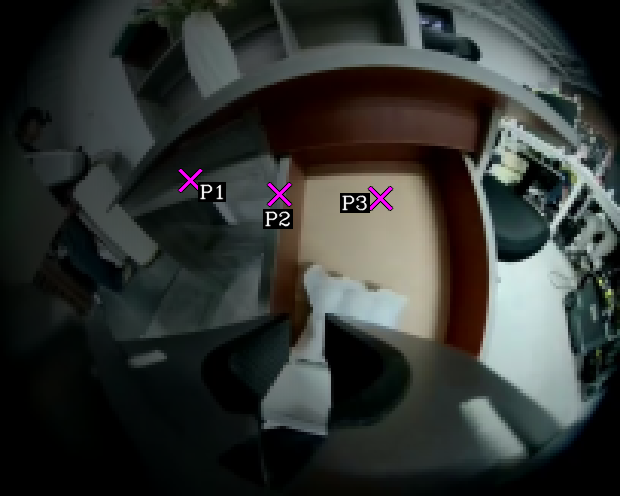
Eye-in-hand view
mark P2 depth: 0.13 metres.
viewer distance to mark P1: 0.16 metres.
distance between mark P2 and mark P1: 0.14 metres.
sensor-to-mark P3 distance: 0.15 metres.
